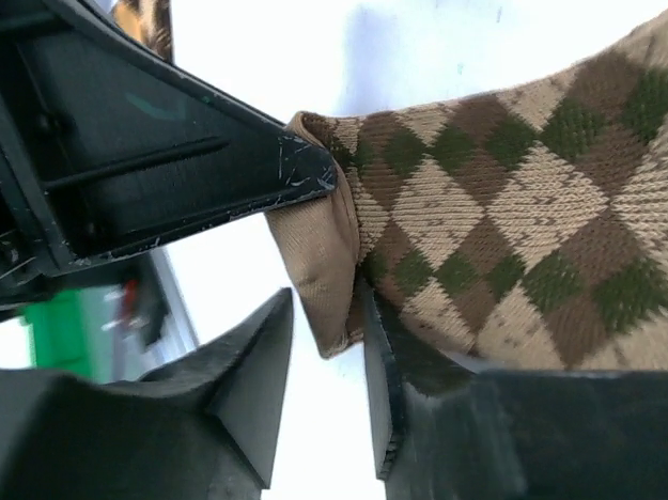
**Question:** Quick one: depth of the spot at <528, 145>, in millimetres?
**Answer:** Roughly 101 mm

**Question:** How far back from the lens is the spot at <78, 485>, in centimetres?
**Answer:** Roughly 3.9 cm

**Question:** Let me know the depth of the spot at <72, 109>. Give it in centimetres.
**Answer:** Roughly 11.3 cm

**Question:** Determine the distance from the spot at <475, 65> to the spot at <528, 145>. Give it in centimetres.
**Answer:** Roughly 3.7 cm

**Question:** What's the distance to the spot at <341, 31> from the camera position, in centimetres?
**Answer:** Roughly 17.1 cm

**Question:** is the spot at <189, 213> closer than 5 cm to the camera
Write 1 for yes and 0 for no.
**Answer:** 0

